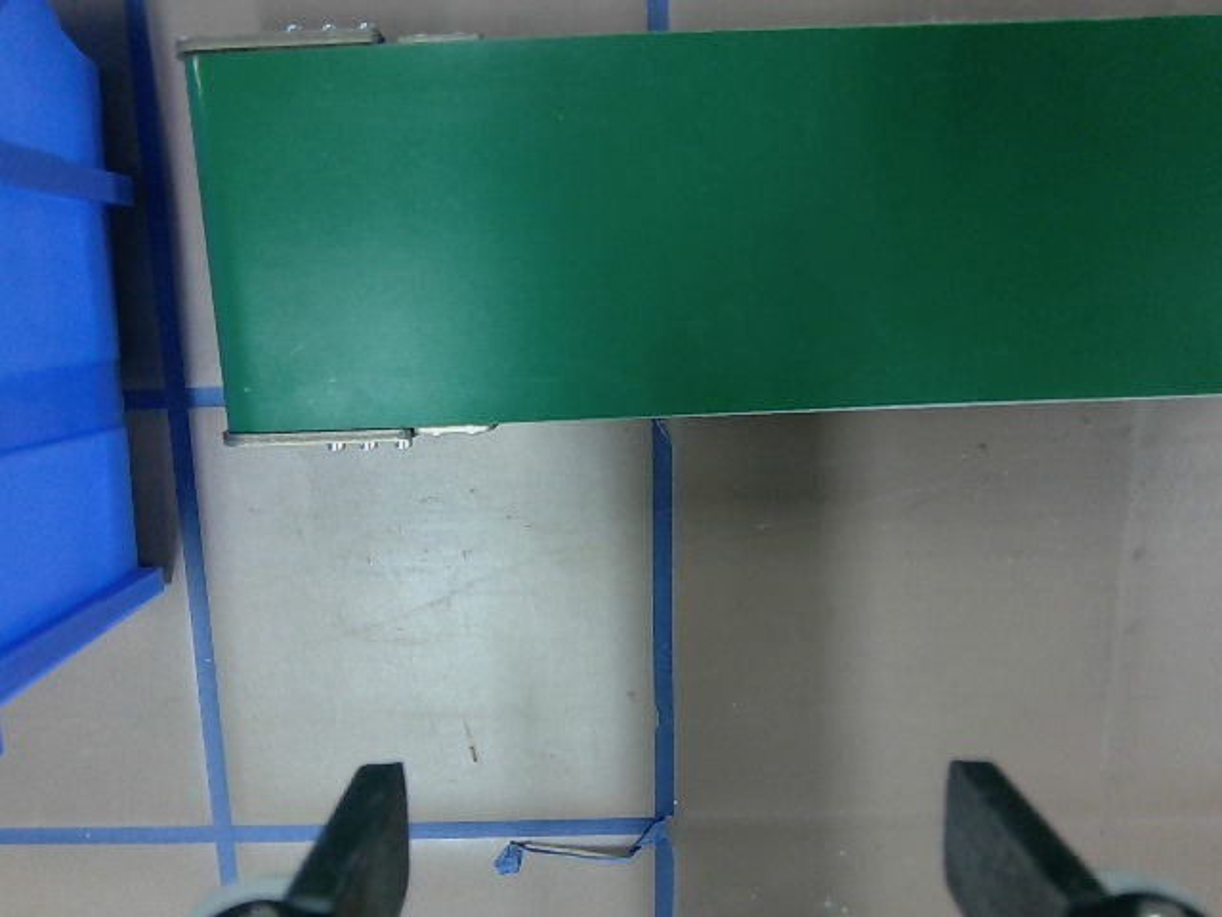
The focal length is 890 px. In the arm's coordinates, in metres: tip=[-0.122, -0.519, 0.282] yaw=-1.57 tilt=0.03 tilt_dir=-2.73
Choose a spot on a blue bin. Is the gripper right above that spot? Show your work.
Blue bin: at (73, 581)
Where the gripper would land: (638, 496)
Error right in the image: about -0.252 m
Error up in the image: about -0.021 m
Image right, in the arm's axes = (cos(yaw), sin(yaw)) = (cos(-1.57), sin(-1.57)) = (0.001, -1.000)
Image up, in the arm's axes = (-sin(yaw), cos(yaw)) = (1.000, 0.001)
Move = error right * image right + error up * image up = -0.252 * (0.001, -1.000) + (-0.021) * (1.000, 0.001) = (-0.021, 0.252) m
New position = tip + move = (-0.122, -0.519) + (-0.021, 0.252) = (-0.143, -0.267) m
Length of the move = sqrt((-0.021)^2 + 0.252^2) = 0.253 m
Lined up (within 0.02 m)? 0.253 >= 0.02, so no
